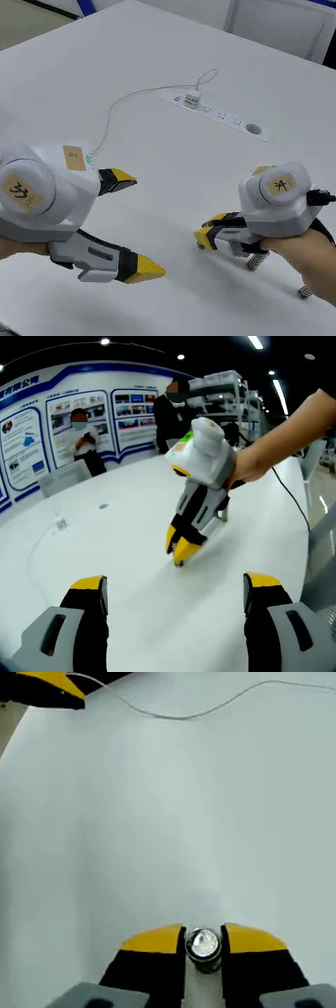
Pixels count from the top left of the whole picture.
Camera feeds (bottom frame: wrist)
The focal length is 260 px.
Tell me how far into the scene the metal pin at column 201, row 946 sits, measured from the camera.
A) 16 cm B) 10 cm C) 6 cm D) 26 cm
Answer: B) 10 cm
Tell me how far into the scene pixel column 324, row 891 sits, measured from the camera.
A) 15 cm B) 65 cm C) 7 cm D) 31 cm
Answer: A) 15 cm
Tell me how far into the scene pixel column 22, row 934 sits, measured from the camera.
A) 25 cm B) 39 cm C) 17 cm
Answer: C) 17 cm
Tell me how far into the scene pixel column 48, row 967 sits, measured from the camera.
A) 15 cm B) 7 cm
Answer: A) 15 cm
